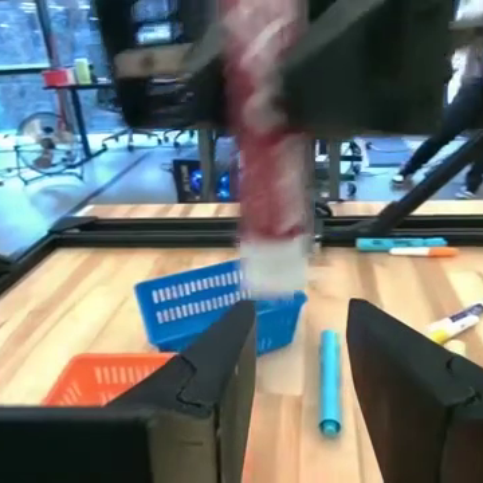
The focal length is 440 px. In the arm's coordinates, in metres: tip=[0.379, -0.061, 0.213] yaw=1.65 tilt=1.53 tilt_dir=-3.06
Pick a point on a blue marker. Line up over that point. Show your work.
Blue marker: pixel (328, 383)
Spot straight below the gripper: (304, 321)
Error right in the picture ≈ 0.026 m
Error up in the picture ≈ 0.211 m, ignoring height (the point only appears below the landing spot because of the viewpoint)
Picture right, in the arm's axes = (cos(yaw), sin(yaw)) = (cos(1.65), sin(1.65)) = (-0.079, 0.997)
Picture up, in the arm's axes = (-sin(yaw), cos(yaw)) = (-0.997, -0.079)
Move = error right × picture right + error up × picture up = 0.026 × (-0.079, 0.997) + 0.211 × (-0.997, -0.079) = (-0.212, 0.009) m
Target = tip + move = (0.379, -0.061) + (-0.212, 0.009) = (0.167, -0.052) m
Distance to move = √((-0.212)² + 0.009²) = 0.212 m
Already lined up (within 0.02 m)? 0.212 ≥ 0.02, so no
